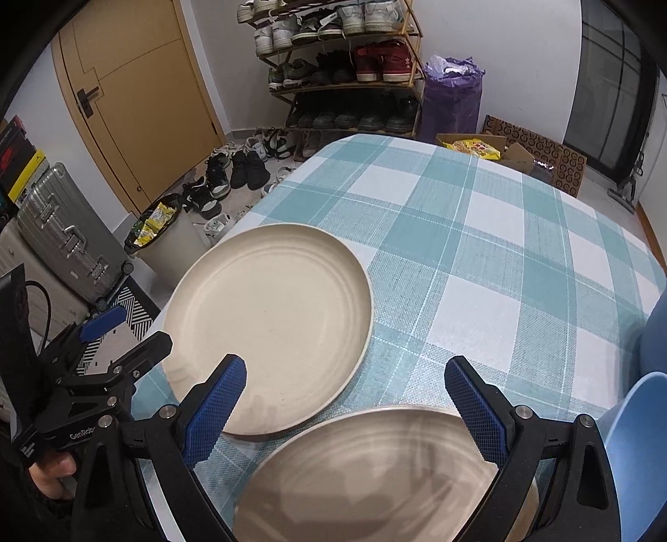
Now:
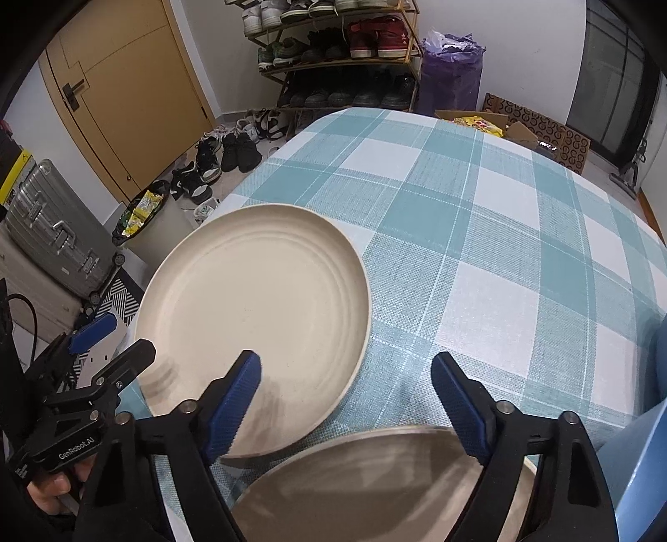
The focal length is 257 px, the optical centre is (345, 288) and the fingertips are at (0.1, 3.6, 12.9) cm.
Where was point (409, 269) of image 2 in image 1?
[406, 281]
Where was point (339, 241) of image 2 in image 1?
[348, 257]
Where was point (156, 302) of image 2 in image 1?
[181, 304]
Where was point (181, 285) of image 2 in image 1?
[204, 292]
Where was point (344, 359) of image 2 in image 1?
[349, 355]
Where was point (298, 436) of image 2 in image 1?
[306, 416]
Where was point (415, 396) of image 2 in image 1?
[410, 386]
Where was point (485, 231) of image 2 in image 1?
[474, 248]
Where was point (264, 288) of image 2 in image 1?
[281, 295]
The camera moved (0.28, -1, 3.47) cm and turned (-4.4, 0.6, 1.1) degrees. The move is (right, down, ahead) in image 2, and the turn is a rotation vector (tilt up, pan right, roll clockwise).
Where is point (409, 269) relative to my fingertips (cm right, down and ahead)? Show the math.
In image 1: (406, 281)
Lens distortion: small
Corrected for the turn = (406, 281) rotated by (4.4, -0.6, -1.1) degrees = (403, 260)
Shift in y = 260 − 269 = -9 px, too small to triangulate
Depth ≈ 19.2 cm
Right of the camera = (x − centre x) × depth ÷ focal length = (409 − 345) × 19.2 ÷ 257 = 4.8 cm
Down from the camera = (y − centre y) × depth ÷ focal length = (269 − 288) × 19.2 ÷ 257 = -1.4 cm
From the fingertips = (right, down, depth) − fingertips = (4.8, -1.4, 19.2) − (0.1, 3.6, 12.9) = (4.7, -5.0, 6.3) cm
If I closed now, would that point be between the fingertips? no
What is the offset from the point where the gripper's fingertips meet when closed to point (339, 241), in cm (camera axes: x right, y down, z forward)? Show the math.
In image 1: (348, 257)
Lens distortion: small
Corrected for the turn = (348, 257) rotated by (4.4, -0.6, -1.1) degrees = (345, 237)
Shift in x = 345 − 339 = 6 px, too small to triangulate
Depth ≈ 18.1 cm
Right of the camera = (x − centre x) × depth ÷ focal length = (339 − 345) × 18.1 ÷ 257 = -0.4 cm
Down from the camera = (y − centre y) × depth ÷ focal length = (241 − 288) × 18.1 ÷ 257 = -3.3 cm
From the fingertips = (right, down, depth) − fingertips = (-0.4, -3.3, 18.1) − (0.1, 3.6, 12.9) = (-0.5, -6.9, 5.2) cm
If I closed now, would that point be between the fingertips? no
